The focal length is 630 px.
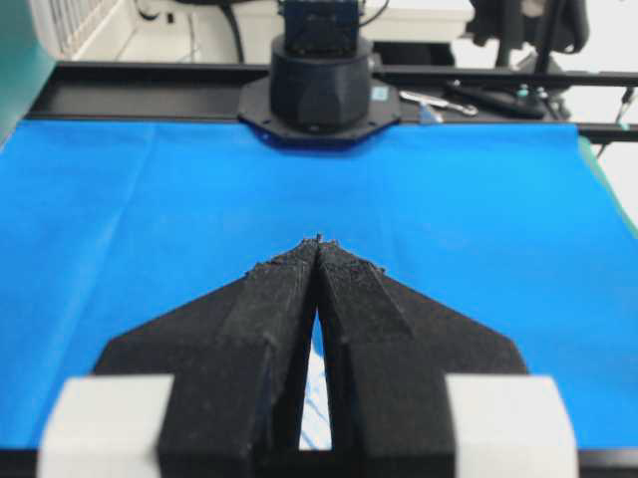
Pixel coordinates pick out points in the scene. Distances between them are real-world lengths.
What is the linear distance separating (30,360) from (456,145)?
2.353 feet

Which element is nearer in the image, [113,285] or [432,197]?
[113,285]

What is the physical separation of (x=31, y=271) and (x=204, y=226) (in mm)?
163

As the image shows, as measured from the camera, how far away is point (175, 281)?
151mm

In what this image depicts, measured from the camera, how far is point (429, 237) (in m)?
0.62

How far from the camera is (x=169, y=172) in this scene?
708 mm

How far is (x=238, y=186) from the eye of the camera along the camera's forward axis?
687 millimetres

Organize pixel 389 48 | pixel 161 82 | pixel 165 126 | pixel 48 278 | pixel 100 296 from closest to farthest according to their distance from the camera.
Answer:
pixel 100 296 → pixel 48 278 → pixel 165 126 → pixel 161 82 → pixel 389 48

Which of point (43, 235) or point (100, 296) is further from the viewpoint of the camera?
point (43, 235)

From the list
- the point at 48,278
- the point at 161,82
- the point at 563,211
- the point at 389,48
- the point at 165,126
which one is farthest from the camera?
the point at 389,48

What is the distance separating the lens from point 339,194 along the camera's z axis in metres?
0.68

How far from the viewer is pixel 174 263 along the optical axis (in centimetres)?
14.9

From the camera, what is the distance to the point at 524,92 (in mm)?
918

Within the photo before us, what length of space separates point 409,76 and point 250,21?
0.71 m

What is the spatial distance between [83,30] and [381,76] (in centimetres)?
236.9

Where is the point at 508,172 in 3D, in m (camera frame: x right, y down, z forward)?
(0.227, -0.070, 0.716)

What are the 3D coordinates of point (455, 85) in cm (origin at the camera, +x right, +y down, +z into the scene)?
(21.5, -21.9, 92.7)

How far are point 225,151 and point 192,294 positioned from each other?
247mm

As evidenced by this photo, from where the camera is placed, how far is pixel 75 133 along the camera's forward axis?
0.78 metres

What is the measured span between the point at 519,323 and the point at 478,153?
66.4 cm

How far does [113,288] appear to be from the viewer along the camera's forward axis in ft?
0.40

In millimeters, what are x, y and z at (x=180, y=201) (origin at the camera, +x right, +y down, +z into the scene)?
(-133, -35, 664)

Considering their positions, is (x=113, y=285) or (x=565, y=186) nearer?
(x=113, y=285)
